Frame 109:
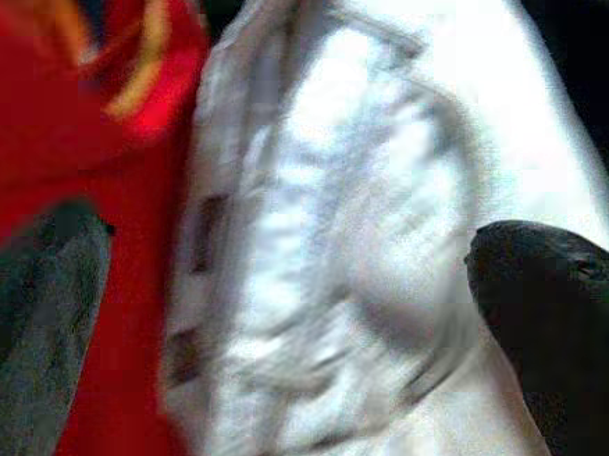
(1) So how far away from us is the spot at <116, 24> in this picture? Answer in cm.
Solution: 29.3
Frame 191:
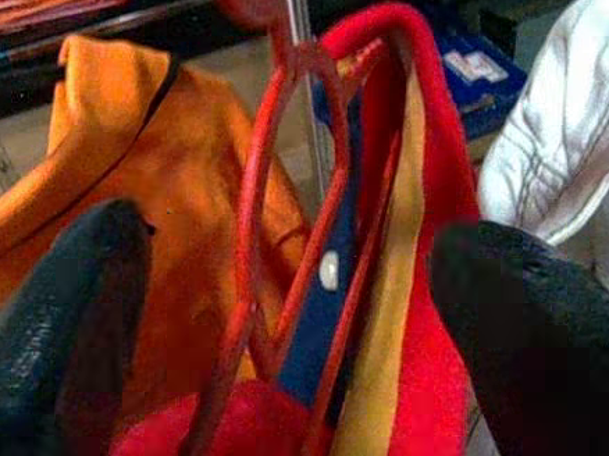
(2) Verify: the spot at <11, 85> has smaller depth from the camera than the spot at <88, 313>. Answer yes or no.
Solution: no
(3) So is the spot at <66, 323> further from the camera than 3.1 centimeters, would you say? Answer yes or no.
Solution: yes
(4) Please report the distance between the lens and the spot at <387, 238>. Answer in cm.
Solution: 20.9
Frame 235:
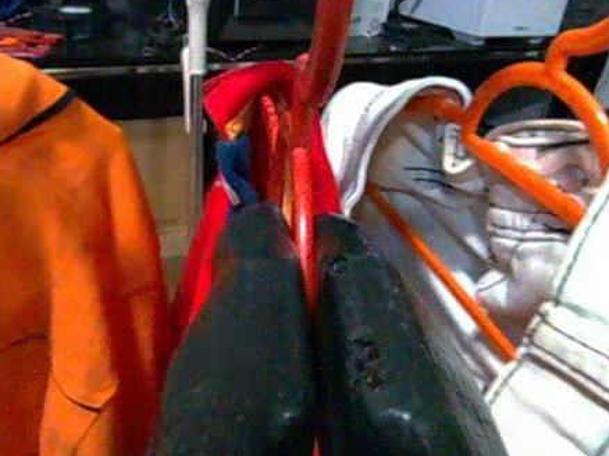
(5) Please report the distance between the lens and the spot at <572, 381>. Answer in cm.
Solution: 15.7
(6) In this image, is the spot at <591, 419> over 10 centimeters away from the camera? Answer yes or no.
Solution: yes
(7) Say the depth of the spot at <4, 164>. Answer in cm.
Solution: 26.3
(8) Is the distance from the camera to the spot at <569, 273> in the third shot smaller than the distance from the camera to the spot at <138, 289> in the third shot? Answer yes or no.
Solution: yes
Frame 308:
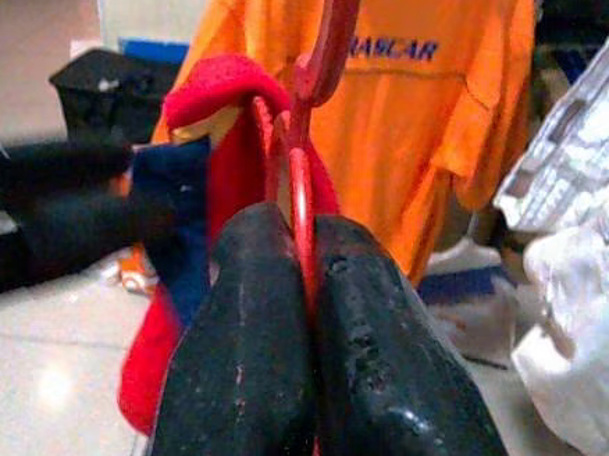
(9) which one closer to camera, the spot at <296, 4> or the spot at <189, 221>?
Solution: spot at <189, 221>
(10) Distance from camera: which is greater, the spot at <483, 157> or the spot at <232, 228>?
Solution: spot at <483, 157>
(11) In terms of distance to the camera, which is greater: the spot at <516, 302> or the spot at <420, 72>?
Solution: spot at <516, 302>
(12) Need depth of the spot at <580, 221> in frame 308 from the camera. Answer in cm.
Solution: 57.6
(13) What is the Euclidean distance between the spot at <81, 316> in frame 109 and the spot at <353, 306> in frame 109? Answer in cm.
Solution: 11.1
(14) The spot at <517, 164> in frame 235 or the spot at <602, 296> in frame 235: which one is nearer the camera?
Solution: spot at <602, 296> in frame 235
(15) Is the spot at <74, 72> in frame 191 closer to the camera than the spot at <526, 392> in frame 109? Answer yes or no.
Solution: no
